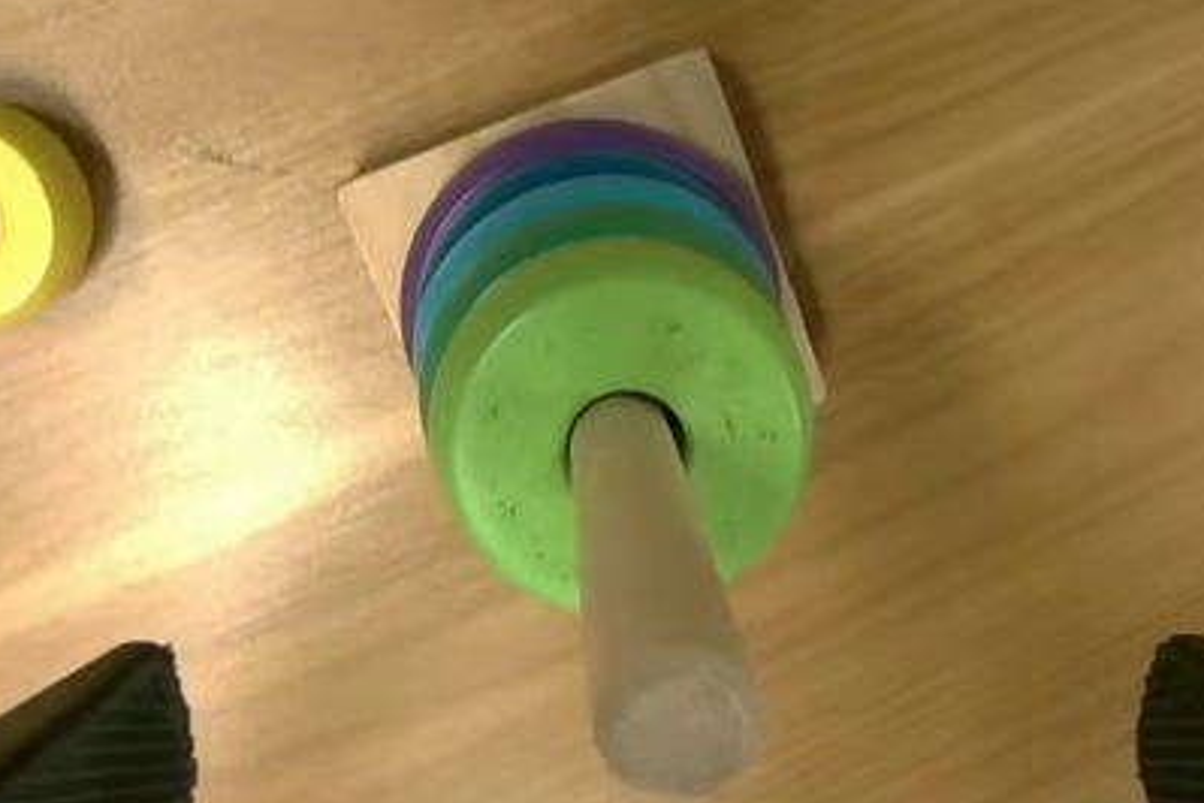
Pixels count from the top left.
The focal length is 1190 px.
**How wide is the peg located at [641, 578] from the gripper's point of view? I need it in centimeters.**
1.5 cm or so.

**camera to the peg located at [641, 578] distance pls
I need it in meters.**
Somewhere near 0.117 m.

